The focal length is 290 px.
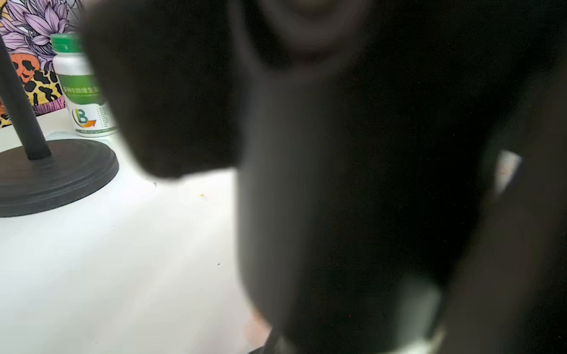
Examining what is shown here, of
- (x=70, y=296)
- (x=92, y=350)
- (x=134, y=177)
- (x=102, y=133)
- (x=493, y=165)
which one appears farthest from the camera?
(x=102, y=133)

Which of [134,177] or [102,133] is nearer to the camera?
[134,177]

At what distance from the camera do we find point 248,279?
5.9cm

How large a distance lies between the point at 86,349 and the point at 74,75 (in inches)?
11.94

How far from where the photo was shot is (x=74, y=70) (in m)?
0.36

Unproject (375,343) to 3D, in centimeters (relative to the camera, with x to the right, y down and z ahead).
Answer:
(1.8, 3.0, 5.3)

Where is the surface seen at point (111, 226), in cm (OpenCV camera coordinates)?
(-13.7, 3.8, 25.1)

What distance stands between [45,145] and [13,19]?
0.895ft

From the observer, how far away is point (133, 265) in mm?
215

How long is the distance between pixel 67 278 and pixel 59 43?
27.2cm

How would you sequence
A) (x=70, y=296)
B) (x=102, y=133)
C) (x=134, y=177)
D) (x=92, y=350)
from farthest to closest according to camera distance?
(x=102, y=133) → (x=134, y=177) → (x=70, y=296) → (x=92, y=350)

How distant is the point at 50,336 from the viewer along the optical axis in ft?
0.57

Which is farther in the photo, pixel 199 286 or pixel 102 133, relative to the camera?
pixel 102 133

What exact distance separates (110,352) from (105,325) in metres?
0.02

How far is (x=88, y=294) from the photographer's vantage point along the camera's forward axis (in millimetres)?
196

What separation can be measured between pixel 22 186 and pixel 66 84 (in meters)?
0.14

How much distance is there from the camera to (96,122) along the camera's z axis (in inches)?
15.21

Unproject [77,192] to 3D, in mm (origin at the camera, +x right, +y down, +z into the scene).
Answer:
(-180, 13, 280)

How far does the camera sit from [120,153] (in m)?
0.36

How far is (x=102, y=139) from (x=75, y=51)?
95 mm

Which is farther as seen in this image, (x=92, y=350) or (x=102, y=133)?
(x=102, y=133)

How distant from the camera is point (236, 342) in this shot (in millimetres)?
164

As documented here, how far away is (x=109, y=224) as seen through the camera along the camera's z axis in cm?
25.3
